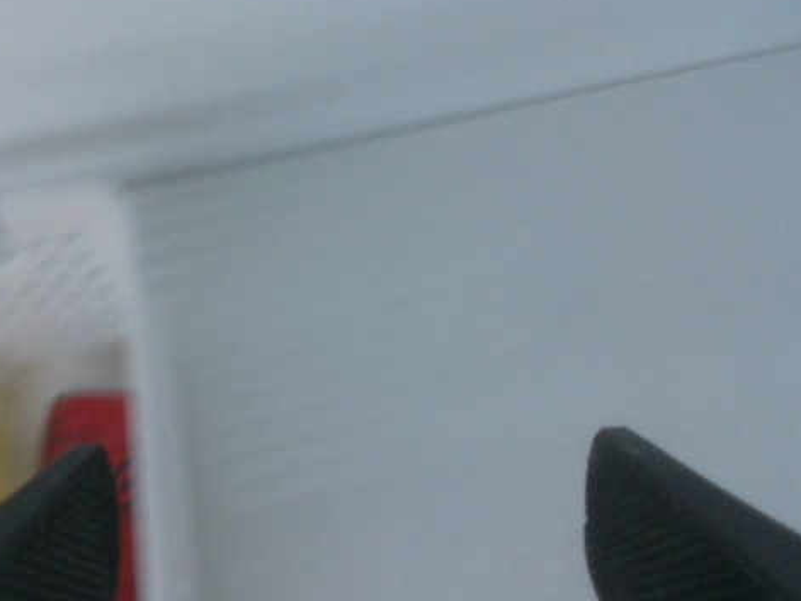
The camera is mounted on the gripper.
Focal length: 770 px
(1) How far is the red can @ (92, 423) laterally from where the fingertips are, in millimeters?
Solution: left by 120 mm
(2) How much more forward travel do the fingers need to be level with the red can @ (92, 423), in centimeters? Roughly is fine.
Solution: 23 cm
